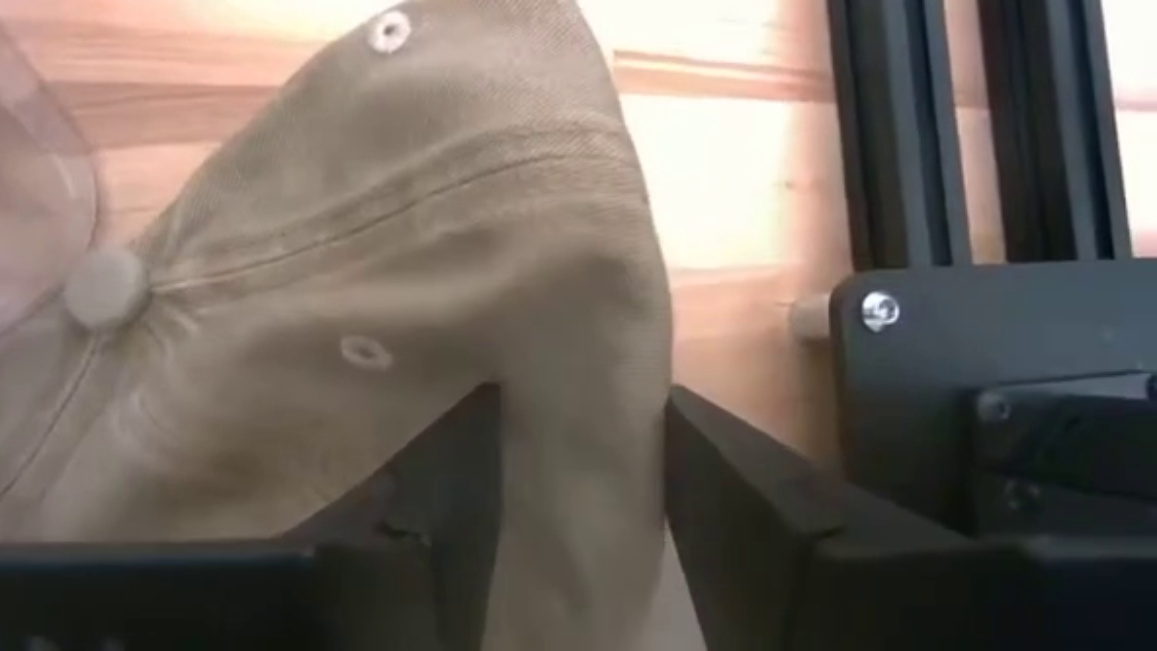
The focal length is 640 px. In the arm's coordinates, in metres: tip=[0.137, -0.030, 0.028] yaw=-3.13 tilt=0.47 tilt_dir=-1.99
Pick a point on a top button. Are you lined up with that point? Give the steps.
Top button: pixel (104, 286)
Going straight down, the gripper lands at: (587, 410)
Offset right in the image ≈ -0.088 m
Offset up in the image ≈ 0.022 m
Image right, in the arm's axes = (cos(yaw), sin(yaw)) = (cos(-3.13), sin(-3.13)) = (-1.000, -0.012)
Image up, in the arm's axes = (-sin(yaw), cos(yaw)) = (0.012, -1.000)
Move = offset right · image right + offset up · image up = -0.088 · (-1.000, -0.012) + 0.022 · (0.012, -1.000) = (0.088, -0.021) m
New position = tip + move = (0.137, -0.030) + (0.088, -0.021) = (0.225, -0.051) m
Distance to move = √(0.088² + (-0.021)²) = 0.090 m
Lined up (within 0.02 m)? 0.090 ≥ 0.02, so no
